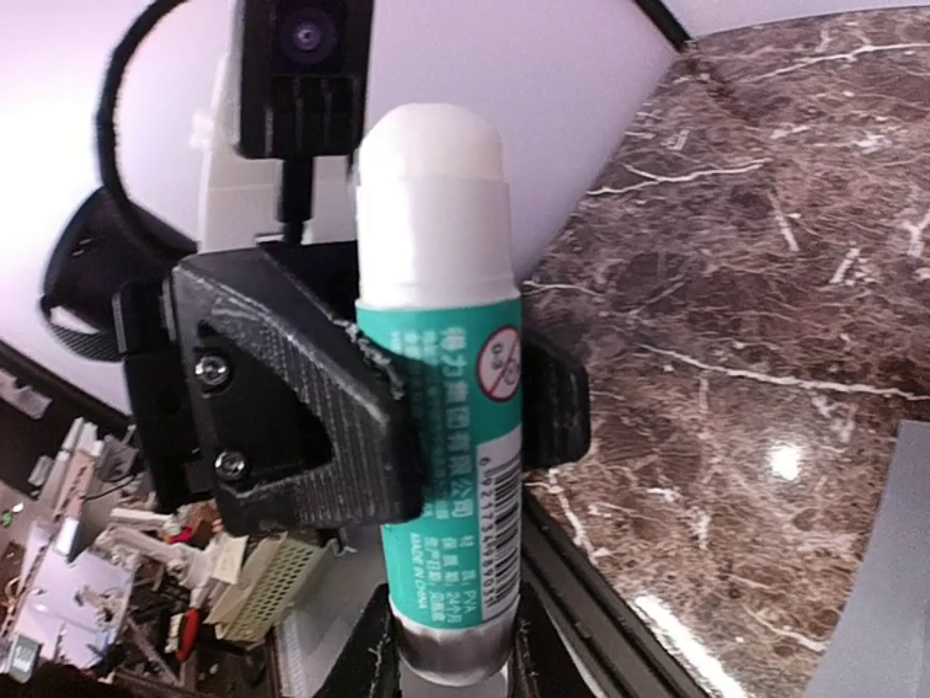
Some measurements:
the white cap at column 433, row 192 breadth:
19 millimeters.
